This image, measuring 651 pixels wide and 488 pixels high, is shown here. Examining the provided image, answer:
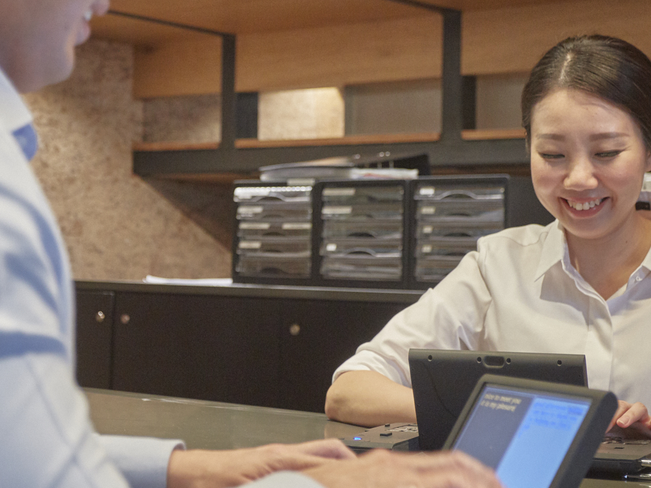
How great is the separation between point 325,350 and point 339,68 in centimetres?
151

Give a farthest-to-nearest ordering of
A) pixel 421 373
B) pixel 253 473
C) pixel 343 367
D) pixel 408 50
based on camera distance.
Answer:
1. pixel 408 50
2. pixel 343 367
3. pixel 421 373
4. pixel 253 473

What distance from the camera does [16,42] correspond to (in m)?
0.75

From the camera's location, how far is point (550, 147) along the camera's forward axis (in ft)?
6.47

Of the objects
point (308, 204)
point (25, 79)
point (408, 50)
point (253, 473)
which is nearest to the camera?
point (25, 79)

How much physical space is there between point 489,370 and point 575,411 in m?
0.28

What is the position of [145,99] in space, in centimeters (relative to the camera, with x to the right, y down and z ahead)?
(-74, -60, 505)

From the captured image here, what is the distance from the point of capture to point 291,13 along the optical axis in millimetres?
4241

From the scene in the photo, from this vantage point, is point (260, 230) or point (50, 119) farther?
point (50, 119)

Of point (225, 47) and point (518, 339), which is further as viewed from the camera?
point (225, 47)

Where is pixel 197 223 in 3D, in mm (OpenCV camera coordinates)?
(-552, -87, 5301)

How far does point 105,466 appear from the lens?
637 millimetres

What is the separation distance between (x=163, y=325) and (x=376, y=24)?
4.64ft

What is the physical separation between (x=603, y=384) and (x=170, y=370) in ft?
6.43

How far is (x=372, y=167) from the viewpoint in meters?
3.47

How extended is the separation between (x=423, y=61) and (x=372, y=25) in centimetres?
26

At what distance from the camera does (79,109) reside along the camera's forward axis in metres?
4.76

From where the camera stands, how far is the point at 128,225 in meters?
4.93

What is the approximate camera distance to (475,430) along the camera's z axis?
1.09 metres

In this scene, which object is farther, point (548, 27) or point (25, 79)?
point (548, 27)

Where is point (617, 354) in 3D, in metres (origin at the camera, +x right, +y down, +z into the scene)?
(0.45, 0.17, 1.94)

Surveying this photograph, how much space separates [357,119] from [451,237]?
1543 mm

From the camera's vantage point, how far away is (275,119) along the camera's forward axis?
4.88 m
